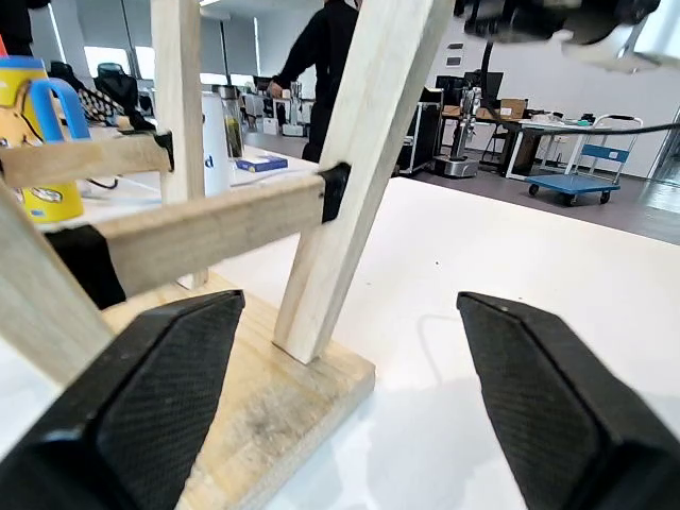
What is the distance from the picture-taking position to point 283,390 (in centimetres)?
18.8

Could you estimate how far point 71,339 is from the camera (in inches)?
3.80

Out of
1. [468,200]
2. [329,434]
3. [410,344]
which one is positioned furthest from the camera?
[468,200]

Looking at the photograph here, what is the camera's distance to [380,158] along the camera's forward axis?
14.4 cm

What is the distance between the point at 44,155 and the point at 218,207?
0.174m

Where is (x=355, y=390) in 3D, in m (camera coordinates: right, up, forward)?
(0.005, -0.070, 0.199)

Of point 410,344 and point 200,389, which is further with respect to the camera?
point 410,344

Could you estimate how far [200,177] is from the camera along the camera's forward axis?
9.65 inches

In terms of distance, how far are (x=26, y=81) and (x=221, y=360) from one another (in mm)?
533

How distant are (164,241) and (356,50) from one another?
108mm

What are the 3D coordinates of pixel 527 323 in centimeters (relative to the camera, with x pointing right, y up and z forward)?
(3.8, -1.0, 6.8)

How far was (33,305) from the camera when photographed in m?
0.087

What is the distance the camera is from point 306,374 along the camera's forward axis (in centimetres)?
19.9

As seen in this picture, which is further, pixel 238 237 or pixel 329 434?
pixel 329 434

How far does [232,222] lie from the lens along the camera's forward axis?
0.124 metres

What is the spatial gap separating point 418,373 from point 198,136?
23.5cm

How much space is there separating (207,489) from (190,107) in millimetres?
226

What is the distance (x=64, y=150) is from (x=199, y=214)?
0.170 meters

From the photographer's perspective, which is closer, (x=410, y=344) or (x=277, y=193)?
(x=277, y=193)

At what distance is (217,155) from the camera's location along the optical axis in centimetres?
51.6

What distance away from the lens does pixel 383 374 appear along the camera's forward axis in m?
0.237

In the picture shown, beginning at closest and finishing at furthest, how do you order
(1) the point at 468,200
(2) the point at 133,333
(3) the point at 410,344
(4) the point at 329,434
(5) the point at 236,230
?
(2) the point at 133,333, (5) the point at 236,230, (4) the point at 329,434, (3) the point at 410,344, (1) the point at 468,200

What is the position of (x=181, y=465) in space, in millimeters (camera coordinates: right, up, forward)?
(-34, -38, 66)
